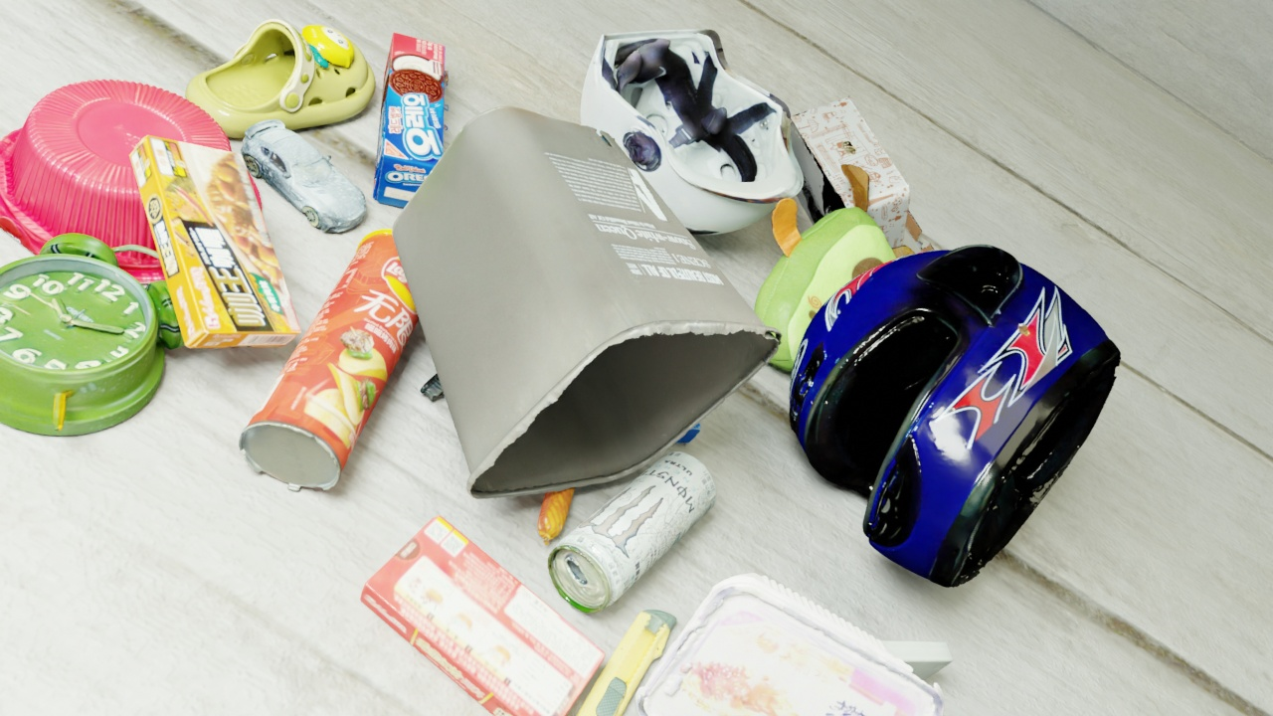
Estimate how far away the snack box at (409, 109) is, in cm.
88.7
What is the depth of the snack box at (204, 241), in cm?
63.9
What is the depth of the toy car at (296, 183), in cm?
79.2
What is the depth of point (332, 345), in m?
0.634
